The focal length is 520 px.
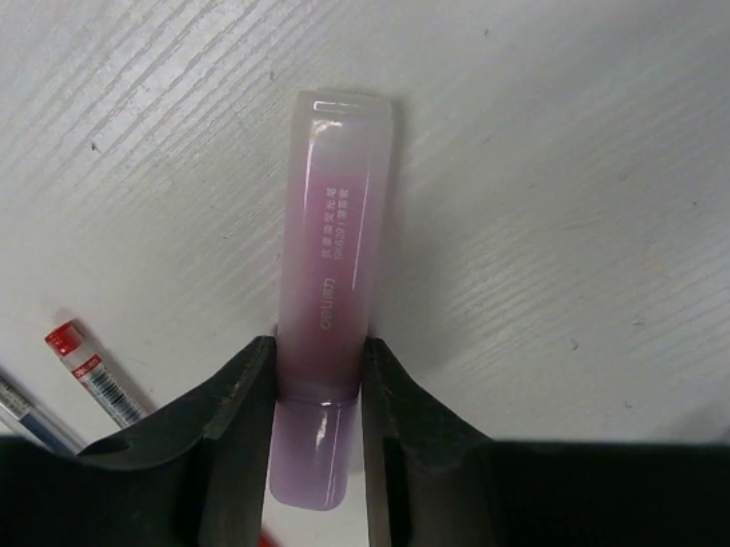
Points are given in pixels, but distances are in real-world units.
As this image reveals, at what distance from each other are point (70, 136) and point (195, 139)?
34 millimetres

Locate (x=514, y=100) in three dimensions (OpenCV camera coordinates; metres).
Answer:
(0.034, -0.039, 0.120)

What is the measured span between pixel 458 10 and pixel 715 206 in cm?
7.6

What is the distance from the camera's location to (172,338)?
0.494ft

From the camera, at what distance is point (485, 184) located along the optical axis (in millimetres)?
128

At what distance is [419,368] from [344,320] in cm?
3.1

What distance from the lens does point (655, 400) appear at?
14.8cm

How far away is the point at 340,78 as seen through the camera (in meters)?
0.121

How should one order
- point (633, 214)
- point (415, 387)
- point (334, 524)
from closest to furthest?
point (415, 387) → point (633, 214) → point (334, 524)

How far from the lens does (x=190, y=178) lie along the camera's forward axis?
132 mm

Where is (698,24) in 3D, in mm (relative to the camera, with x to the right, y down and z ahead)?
(69, -52, 113)

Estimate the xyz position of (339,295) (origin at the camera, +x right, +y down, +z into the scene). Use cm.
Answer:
(-0.6, 0.6, 13.0)

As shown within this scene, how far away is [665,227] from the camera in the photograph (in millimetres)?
129

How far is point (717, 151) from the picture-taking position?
4.80 inches

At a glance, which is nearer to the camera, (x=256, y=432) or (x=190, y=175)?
(x=256, y=432)

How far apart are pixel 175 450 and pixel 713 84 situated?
129 millimetres

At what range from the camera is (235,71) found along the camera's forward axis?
0.398 ft

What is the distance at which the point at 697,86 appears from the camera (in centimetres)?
11.7

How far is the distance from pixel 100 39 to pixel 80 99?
16 mm

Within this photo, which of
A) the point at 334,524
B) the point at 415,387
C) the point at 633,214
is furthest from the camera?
the point at 334,524

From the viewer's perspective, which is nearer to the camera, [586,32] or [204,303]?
[586,32]

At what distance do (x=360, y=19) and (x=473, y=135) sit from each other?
36 millimetres

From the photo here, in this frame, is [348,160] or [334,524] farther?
[334,524]
